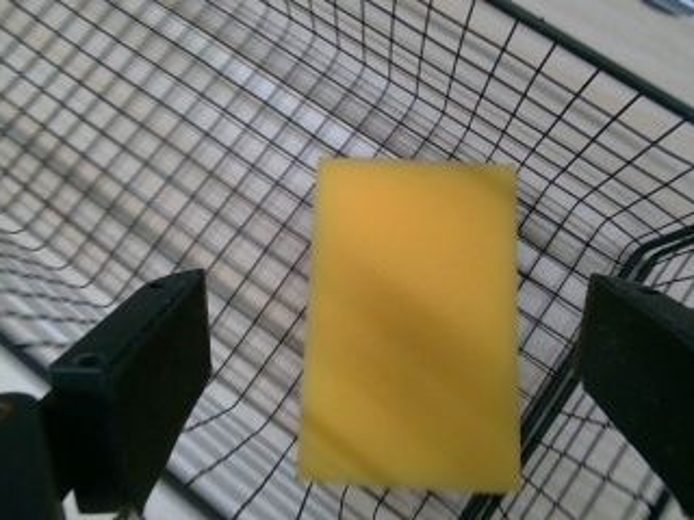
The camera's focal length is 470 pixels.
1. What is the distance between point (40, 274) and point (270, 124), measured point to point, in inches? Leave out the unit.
4.5
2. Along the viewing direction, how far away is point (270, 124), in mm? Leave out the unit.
203
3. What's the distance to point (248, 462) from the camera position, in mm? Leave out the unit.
180
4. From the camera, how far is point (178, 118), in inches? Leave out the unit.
8.1
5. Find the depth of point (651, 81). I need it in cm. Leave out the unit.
20.1
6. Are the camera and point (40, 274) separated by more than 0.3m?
no
